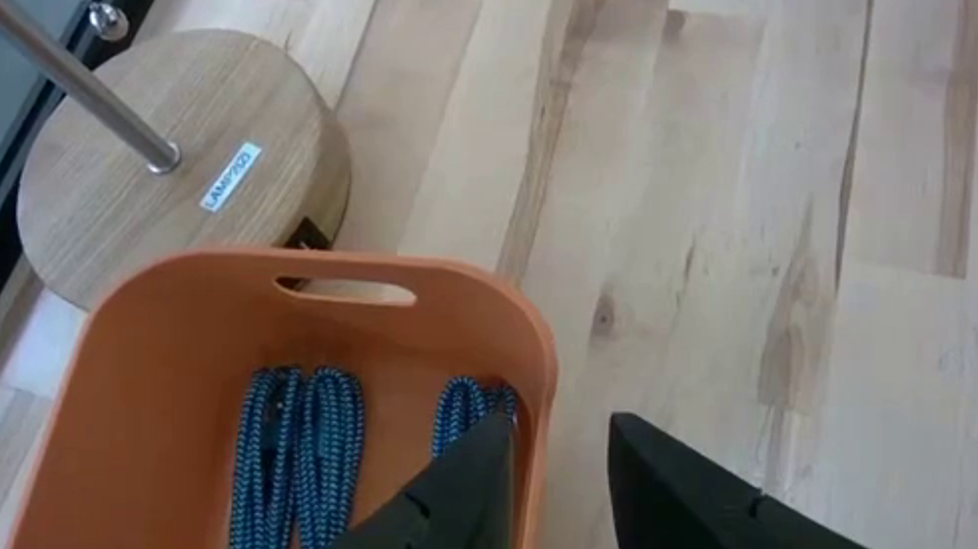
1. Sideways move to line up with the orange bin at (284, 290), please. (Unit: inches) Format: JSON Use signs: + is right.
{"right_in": -3.2}
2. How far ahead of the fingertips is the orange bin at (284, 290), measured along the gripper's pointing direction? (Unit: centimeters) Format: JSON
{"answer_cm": 11.1}
